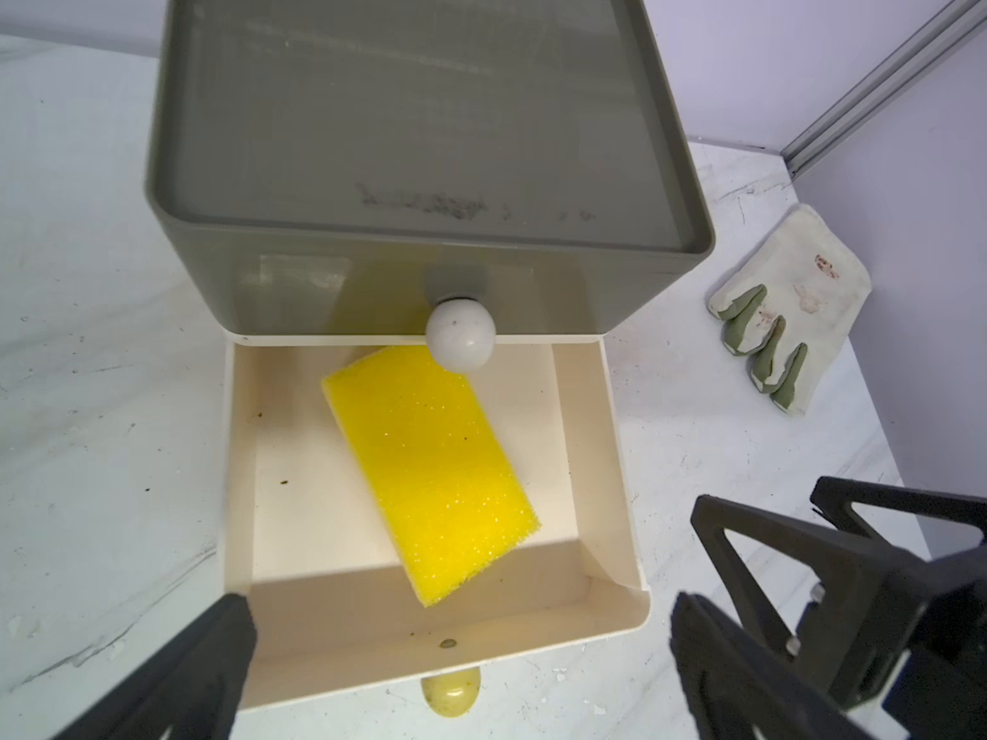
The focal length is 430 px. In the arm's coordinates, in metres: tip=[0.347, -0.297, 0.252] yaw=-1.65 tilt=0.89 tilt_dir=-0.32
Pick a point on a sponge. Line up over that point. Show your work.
Sponge: pixel (449, 493)
Spot straight below the gripper: (385, 585)
Error right in the picture ~ 0.023 m
Error up in the picture ~ 0.040 m
Picture right, in the arm's axes = (cos(yaw), sin(yaw)) = (cos(-1.65), sin(-1.65)) = (-0.079, -0.997)
Picture up, in the arm's axes = (-sin(yaw), cos(yaw)) = (0.997, -0.079)
Move = error right * picture right + error up * picture up = 0.023 * (-0.079, -0.997) + 0.040 * (0.997, -0.079) = (0.038, -0.026) m
Target = tip + move = (0.347, -0.297) + (0.038, -0.026) = (0.385, -0.323) m
Distance to move = sqrt(0.038**2 + (-0.026)**2) = 0.046 m
Lined up already (within 0.02 m)? 0.046 >= 0.02, so no
